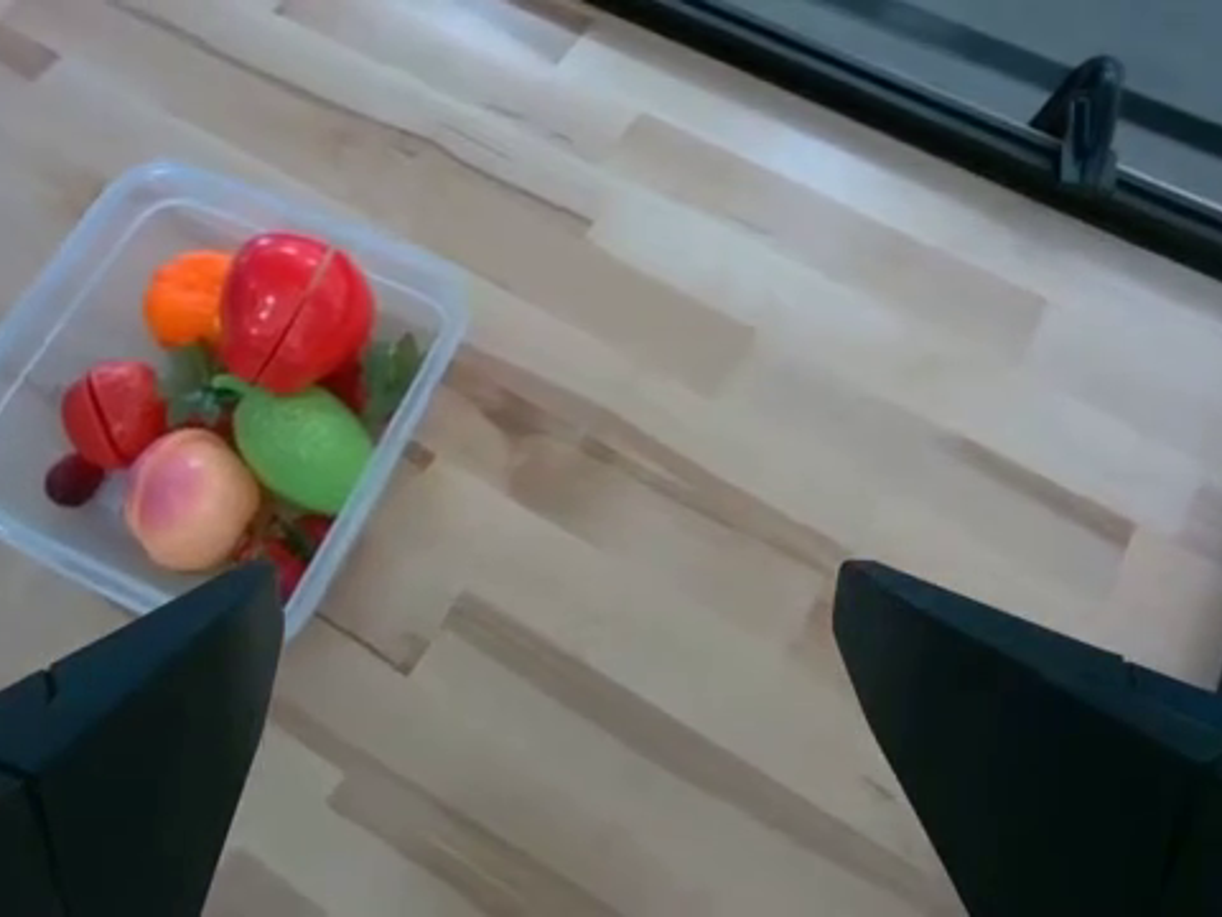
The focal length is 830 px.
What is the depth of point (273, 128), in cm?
44.5
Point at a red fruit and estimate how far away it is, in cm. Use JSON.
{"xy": [296, 296], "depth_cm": 30.9}
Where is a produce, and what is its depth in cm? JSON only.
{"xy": [194, 492], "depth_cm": 32.4}
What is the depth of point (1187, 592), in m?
0.344
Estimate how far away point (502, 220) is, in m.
0.419
